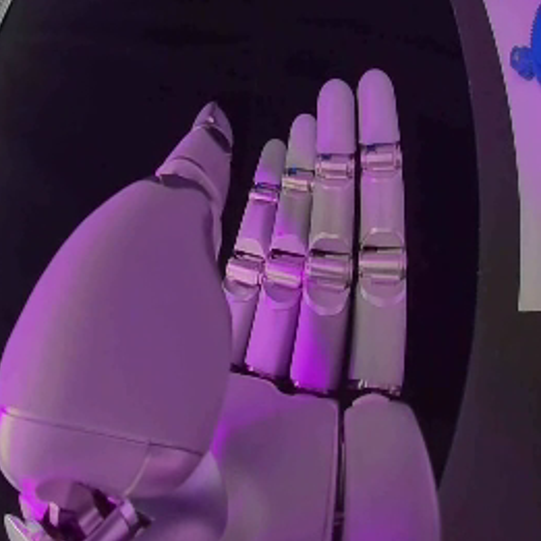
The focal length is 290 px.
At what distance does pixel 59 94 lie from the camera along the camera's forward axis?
656 mm

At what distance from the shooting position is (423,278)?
0.542 metres

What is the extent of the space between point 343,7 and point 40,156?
97.1cm

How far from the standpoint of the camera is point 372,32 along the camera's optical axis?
2.011 feet

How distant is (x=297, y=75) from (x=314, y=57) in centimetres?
6.2

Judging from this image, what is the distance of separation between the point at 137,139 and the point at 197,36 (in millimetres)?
286

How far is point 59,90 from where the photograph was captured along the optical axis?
656 millimetres

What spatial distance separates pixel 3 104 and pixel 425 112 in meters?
1.411

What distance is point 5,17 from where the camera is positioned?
2.271 feet

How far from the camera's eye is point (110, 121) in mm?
640

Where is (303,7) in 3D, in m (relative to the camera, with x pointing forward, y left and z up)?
(0.624, -0.122, 0.539)

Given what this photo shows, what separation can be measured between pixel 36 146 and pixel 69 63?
25.8 centimetres

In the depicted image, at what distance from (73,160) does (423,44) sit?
1001mm

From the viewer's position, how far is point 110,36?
65.3 centimetres

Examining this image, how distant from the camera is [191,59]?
2.078ft

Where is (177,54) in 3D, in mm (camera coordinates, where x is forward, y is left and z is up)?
(636, 231, 461)

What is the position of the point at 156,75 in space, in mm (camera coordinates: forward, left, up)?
(637, 290, 417)

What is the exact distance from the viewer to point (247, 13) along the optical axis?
0.631 meters
